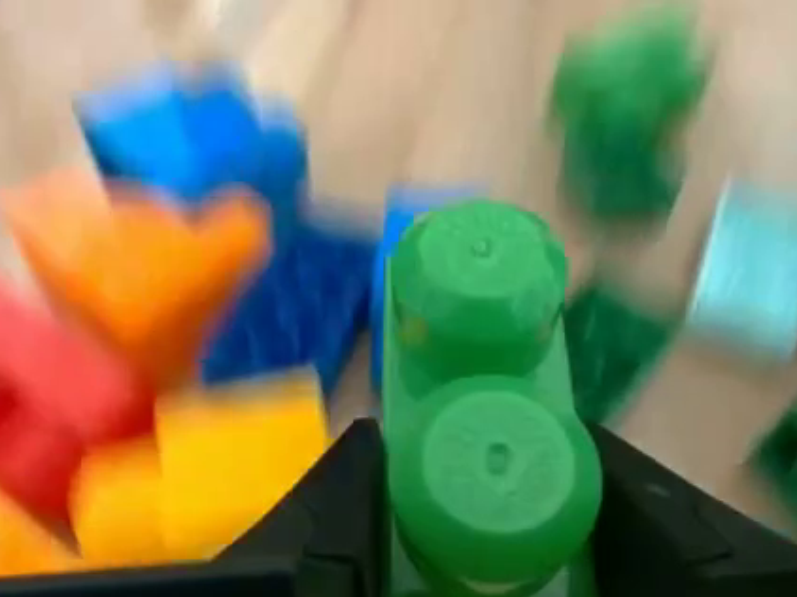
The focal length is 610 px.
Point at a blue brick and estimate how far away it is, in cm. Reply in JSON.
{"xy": [293, 324], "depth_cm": 16.8}
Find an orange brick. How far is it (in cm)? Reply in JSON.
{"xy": [146, 271], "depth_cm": 15.9}
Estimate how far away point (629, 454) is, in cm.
9.0
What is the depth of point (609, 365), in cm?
16.5
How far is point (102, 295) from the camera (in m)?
0.152
